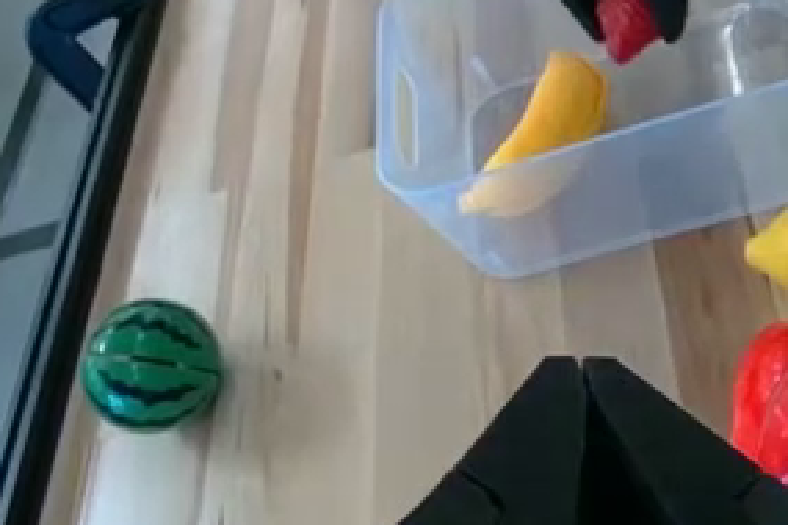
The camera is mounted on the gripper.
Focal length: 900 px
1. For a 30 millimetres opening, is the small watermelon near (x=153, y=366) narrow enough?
Nope
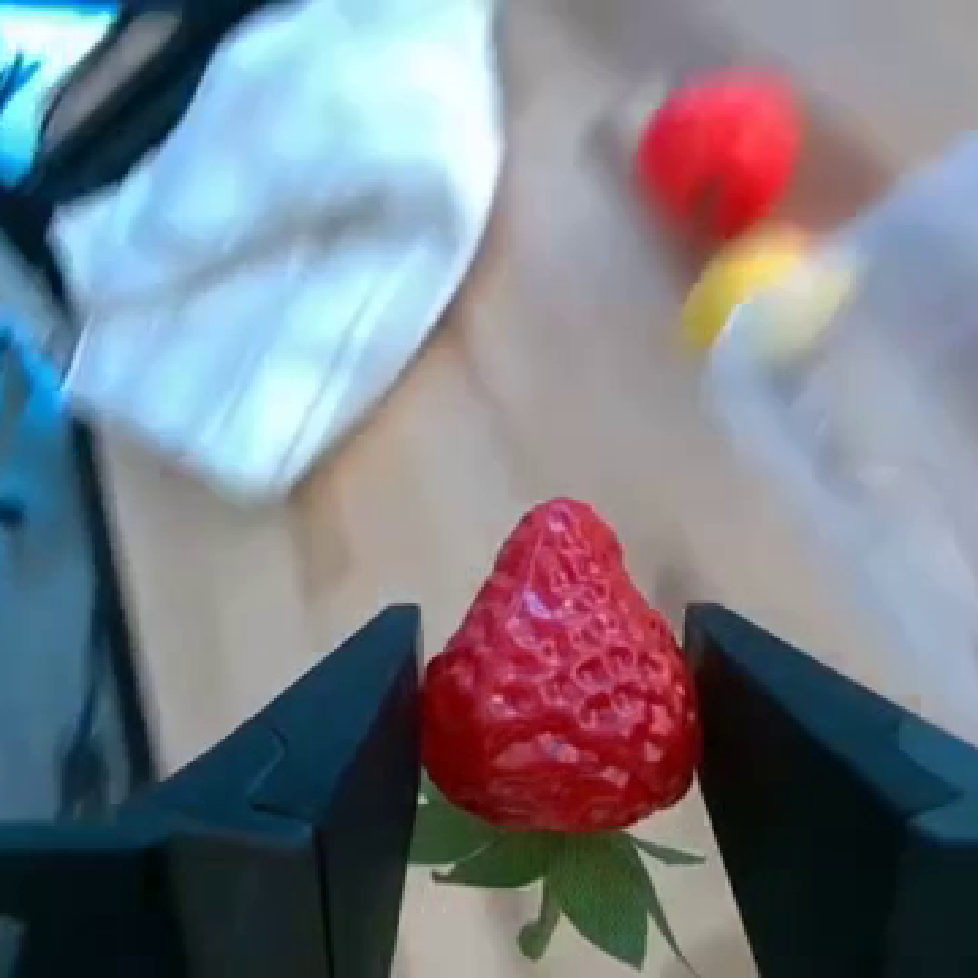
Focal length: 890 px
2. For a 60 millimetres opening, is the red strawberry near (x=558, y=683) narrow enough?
Yep
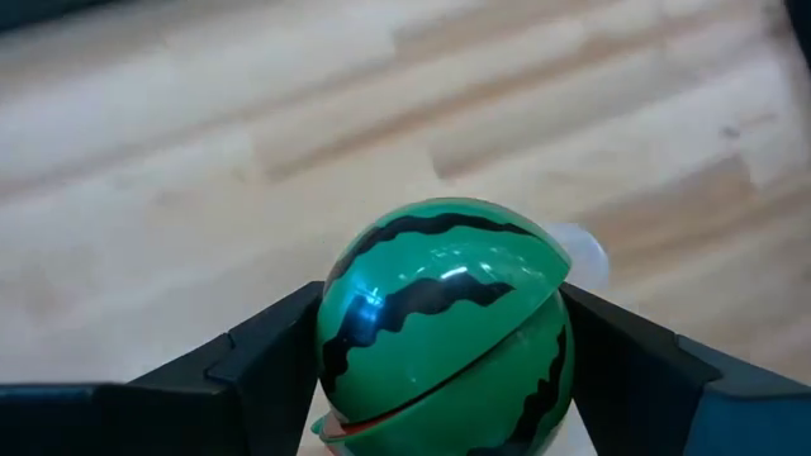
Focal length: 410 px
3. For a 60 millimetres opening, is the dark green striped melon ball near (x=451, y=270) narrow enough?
Yep
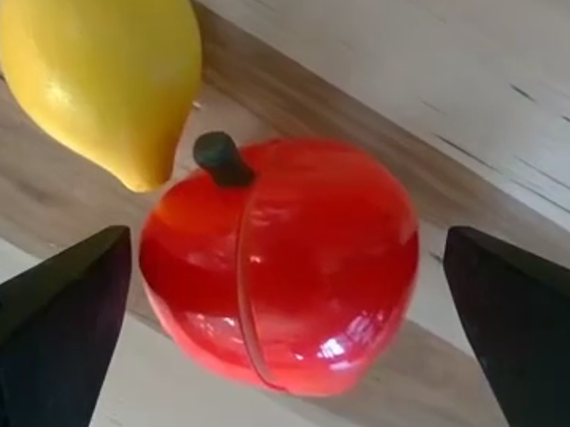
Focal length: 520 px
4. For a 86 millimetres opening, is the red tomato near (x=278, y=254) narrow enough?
Yep
